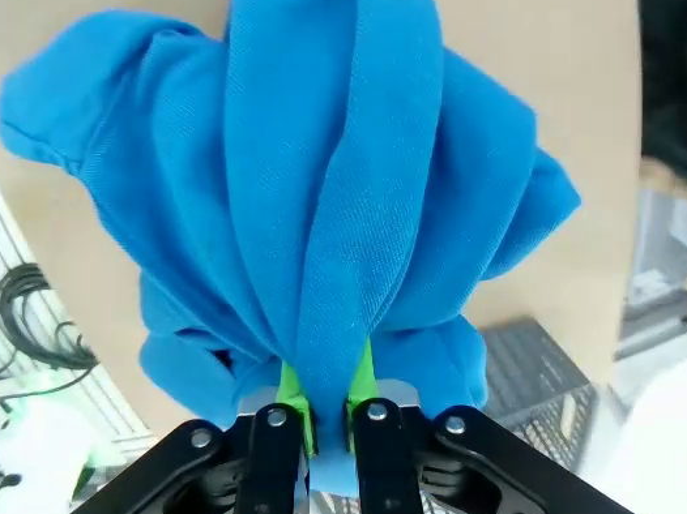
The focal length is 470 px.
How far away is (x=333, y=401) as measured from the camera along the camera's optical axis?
115 millimetres

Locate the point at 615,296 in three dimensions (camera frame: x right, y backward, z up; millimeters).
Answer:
(332, -511, -49)

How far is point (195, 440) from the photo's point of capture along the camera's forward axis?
9.6cm

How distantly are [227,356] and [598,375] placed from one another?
600 millimetres

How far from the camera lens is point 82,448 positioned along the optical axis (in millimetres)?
650

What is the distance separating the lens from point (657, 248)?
1.674 meters

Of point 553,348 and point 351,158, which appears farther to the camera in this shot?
point 553,348

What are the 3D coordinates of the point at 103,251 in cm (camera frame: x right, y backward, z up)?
(-21.0, -37.9, 0.5)

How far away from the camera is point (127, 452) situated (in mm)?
724

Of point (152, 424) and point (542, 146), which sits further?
point (152, 424)

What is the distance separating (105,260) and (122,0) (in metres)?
0.221

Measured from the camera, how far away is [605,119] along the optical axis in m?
0.386

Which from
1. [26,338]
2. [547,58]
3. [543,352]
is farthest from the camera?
[26,338]

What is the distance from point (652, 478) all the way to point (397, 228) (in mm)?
1188

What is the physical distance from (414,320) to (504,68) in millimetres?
298

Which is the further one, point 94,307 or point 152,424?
point 152,424

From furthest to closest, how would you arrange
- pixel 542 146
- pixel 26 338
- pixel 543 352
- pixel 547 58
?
1. pixel 26 338
2. pixel 543 352
3. pixel 542 146
4. pixel 547 58

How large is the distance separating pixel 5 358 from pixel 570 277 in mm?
780

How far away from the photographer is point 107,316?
16.33 inches

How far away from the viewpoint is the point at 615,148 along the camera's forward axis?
40.3cm

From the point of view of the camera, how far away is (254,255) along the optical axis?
114mm

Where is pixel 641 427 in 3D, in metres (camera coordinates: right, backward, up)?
(0.560, -0.725, -0.320)

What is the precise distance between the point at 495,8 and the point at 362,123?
0.293m
